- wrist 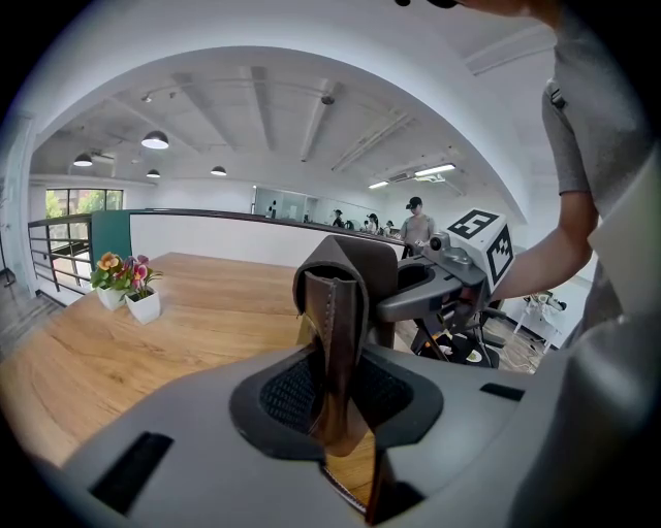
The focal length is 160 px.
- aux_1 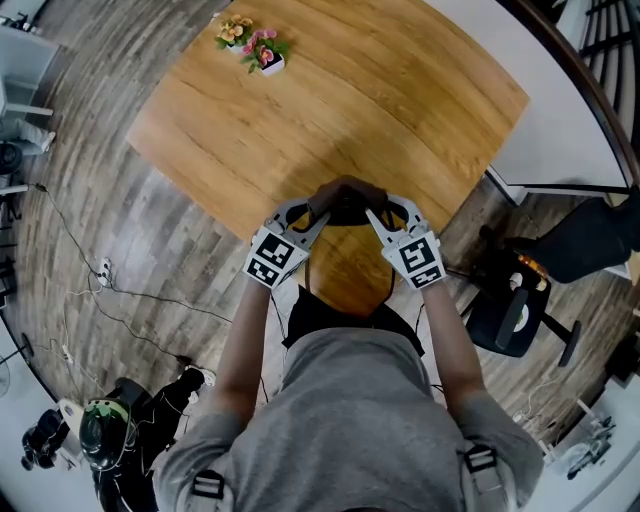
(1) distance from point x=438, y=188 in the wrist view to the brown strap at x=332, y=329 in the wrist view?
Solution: About 5.69 m apart.
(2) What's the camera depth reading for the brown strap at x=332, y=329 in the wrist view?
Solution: Approximately 0.08 m.
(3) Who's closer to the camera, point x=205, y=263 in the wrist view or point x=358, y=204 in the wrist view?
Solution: Point x=205, y=263 in the wrist view sits closer.
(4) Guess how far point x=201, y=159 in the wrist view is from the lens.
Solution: The depth is 3.89 m.
